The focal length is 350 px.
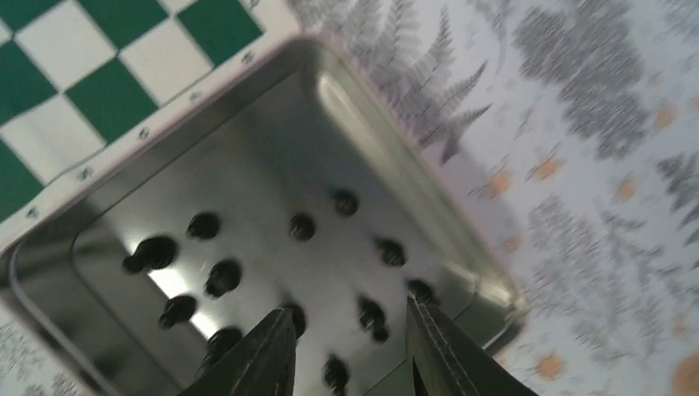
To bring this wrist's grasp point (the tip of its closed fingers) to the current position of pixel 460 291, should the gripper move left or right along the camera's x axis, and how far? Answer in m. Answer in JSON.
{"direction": "right", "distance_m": 0.068}

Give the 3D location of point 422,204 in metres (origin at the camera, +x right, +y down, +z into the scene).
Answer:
(0.044, 0.002, 0.221)

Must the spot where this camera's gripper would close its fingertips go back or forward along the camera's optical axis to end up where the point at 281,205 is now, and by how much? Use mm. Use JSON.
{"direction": "forward", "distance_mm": 113}

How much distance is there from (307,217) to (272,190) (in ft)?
0.086

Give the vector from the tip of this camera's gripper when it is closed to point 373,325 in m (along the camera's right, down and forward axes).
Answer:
(0.012, 0.043, 0.124)

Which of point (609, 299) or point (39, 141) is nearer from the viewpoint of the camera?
point (39, 141)

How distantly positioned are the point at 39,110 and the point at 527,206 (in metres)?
0.296

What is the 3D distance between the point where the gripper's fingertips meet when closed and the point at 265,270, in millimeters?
125

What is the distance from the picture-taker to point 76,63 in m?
0.194

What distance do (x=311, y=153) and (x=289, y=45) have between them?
0.064m

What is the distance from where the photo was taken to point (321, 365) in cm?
21.7

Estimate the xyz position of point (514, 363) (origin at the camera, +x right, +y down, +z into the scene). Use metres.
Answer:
(0.110, 0.109, 0.237)

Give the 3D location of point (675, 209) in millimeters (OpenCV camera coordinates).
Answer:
(230, 6, 249)

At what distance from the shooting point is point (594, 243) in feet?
0.792

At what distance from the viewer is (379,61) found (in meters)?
0.218

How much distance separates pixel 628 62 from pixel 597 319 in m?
0.178

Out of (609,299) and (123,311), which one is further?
(609,299)

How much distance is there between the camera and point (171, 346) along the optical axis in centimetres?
20.3

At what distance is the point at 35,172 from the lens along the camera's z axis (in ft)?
0.630

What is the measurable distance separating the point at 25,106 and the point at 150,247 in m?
0.102

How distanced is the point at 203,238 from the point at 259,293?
0.149ft

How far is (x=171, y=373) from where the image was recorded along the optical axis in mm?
204

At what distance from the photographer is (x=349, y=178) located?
0.700 ft

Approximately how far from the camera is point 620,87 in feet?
0.786

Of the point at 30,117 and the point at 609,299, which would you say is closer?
the point at 30,117
